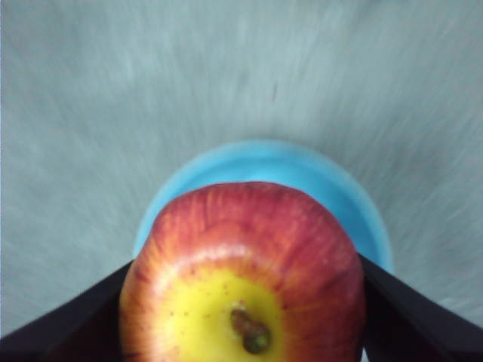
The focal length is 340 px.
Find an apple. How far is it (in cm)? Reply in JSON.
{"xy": [245, 273], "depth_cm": 7.9}
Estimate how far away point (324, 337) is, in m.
0.079
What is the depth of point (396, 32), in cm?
25.2
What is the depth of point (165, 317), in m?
0.081
